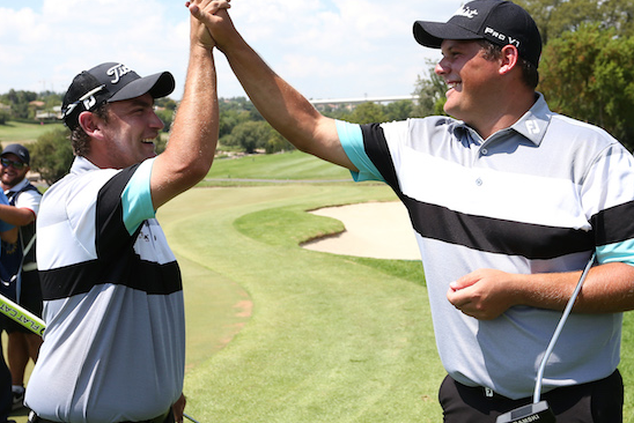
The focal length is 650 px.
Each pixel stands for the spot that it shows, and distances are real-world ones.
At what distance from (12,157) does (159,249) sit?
4421 millimetres

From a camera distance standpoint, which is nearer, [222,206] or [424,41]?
[424,41]

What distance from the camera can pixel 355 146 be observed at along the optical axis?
3.01 metres

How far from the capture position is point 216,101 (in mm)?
2498

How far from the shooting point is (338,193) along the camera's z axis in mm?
26755

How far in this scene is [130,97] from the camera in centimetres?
280

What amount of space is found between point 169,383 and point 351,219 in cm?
1744

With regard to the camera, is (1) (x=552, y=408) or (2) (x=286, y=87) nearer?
(1) (x=552, y=408)

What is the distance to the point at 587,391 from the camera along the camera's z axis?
8.36 ft

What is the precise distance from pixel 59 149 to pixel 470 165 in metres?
72.2

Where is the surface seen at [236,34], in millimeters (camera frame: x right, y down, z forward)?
(-353, -780, 2843)

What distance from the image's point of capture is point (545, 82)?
35.5 metres

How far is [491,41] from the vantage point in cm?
272

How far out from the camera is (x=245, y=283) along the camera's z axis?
10.6 metres

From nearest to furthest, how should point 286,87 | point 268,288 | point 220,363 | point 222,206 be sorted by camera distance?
point 286,87 < point 220,363 < point 268,288 < point 222,206

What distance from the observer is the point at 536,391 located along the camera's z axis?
237cm

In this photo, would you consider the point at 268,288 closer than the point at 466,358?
No

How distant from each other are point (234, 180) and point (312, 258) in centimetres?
3394

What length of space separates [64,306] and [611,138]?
233 cm

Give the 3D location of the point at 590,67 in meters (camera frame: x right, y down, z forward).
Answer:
(14.37, -7.57, 33.94)

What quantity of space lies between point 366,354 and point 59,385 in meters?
4.63

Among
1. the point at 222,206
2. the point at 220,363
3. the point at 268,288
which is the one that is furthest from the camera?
the point at 222,206

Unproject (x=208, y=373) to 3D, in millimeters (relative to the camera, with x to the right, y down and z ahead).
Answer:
(-1079, 1621, 6503)
